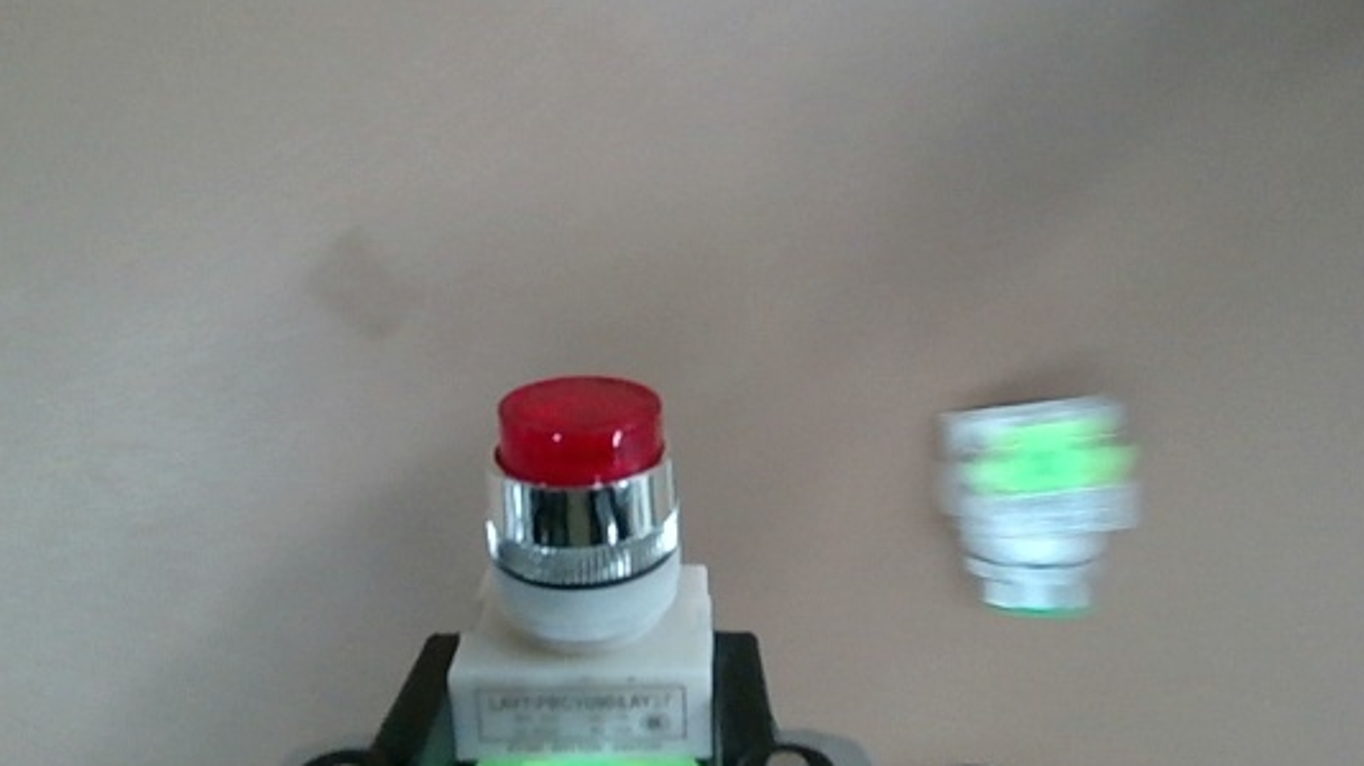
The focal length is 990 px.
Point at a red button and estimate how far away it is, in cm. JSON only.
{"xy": [570, 430], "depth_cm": 13.7}
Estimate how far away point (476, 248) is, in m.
0.285
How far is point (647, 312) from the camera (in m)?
0.291
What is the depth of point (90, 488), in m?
0.301
